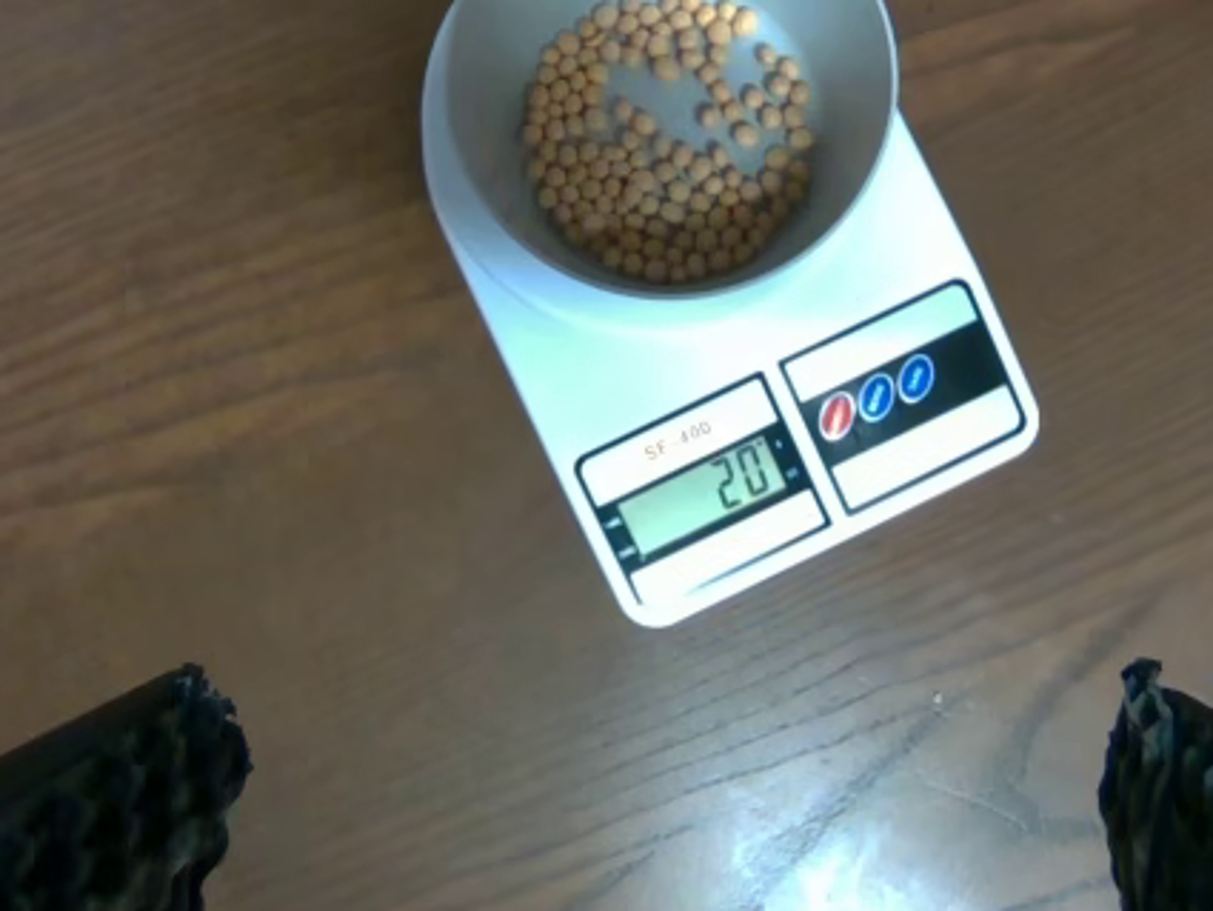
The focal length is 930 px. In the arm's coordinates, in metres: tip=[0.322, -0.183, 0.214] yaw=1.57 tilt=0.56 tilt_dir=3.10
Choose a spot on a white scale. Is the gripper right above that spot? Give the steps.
White scale: at (732, 435)
Spot straight below the gripper: (658, 583)
Gap right in the image ≈ 0.023 m
Gap up in the image ≈ 0.047 m
Image right, in the arm's axes = (cos(yaw), sin(yaw)) = (cos(1.57), sin(1.57)) = (0.001, 1.000)
Image up, in the arm's axes = (-sin(yaw), cos(yaw)) = (-1.000, 0.001)
Move = gap right × image right + gap up × image up = 0.023 × (0.001, 1.000) + 0.047 × (-1.000, 0.001) = (-0.047, 0.023) m
Goal = tip + move = (0.322, -0.183) + (-0.047, 0.023) = (0.275, -0.160) m
Length of the move = √((-0.047)² + 0.023²) = 0.052 m
Lined up (within 0.02 m)? 0.052 ≥ 0.02, so no
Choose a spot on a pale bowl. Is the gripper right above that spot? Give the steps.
Pale bowl: at (475, 69)
Spot straight below the gripper: (658, 583)
Gap right in the image ≈ -0.052 m
Gap up in the image ≈ 0.143 m
Image right, in the arm's axes = (cos(yaw), sin(yaw)) = (cos(1.57), sin(1.57)) = (0.001, 1.000)
Image up, in the arm's axes = (-sin(yaw), cos(yaw)) = (-1.000, 0.001)
Move = gap right × image right + gap up × image up = -0.052 × (0.001, 1.000) + 0.143 × (-1.000, 0.001) = (-0.143, -0.052) m
Goal = tip + move = (0.322, -0.183) + (-0.143, -0.052) = (0.179, -0.235) m
Length of the move = √((-0.143)² + (-0.052)²) = 0.152 m
Lined up (within 0.02 m)? 0.152 ≥ 0.02, so no
